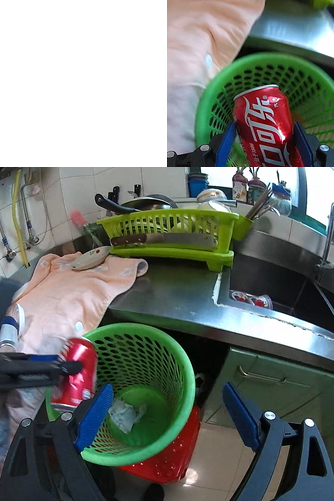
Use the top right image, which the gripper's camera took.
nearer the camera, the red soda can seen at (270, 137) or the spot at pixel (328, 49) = red soda can seen at (270, 137)
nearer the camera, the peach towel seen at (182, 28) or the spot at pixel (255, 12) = peach towel seen at (182, 28)
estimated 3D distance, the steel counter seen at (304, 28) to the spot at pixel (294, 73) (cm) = 11.2
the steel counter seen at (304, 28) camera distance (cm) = 24.9
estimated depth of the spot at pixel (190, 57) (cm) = 16.7
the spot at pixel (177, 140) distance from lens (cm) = 11.9
